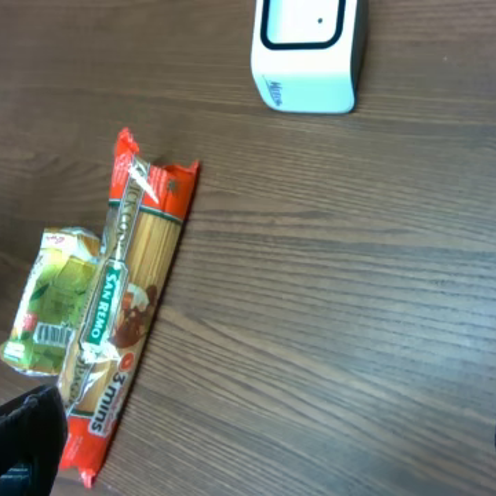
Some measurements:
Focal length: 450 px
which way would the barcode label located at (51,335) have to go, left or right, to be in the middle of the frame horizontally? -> Right.
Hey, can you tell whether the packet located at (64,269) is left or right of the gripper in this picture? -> Left.
